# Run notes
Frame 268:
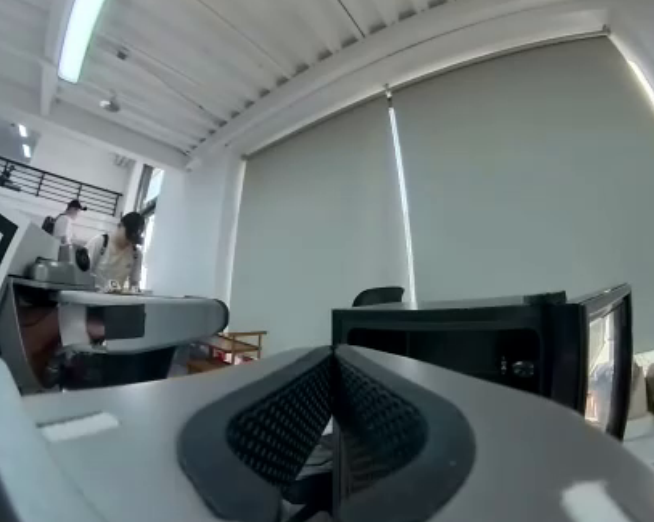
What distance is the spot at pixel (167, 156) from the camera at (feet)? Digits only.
8.6
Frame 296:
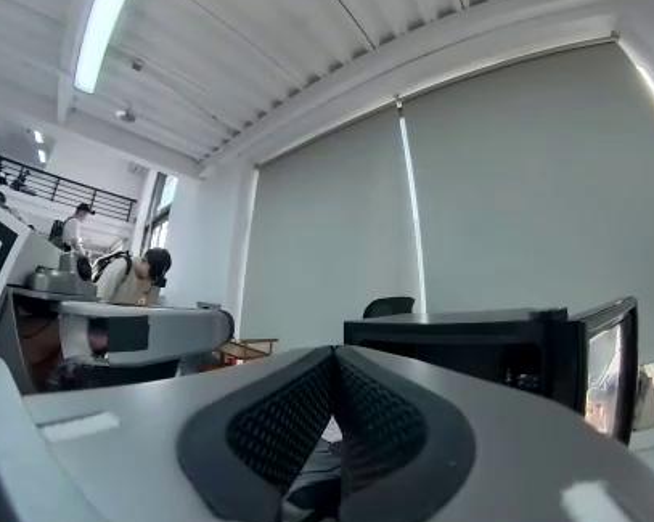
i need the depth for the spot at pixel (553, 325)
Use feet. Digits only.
0.8
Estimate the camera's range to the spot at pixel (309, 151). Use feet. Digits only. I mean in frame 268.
6.2
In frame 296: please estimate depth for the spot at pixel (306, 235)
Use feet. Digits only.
6.4
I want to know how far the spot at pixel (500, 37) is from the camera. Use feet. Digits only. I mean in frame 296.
3.0
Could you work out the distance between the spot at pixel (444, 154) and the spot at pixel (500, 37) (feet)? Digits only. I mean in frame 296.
2.9
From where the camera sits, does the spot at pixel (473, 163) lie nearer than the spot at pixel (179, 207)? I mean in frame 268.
yes
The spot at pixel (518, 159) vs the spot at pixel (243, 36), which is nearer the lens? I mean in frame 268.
spot at pixel (518, 159)
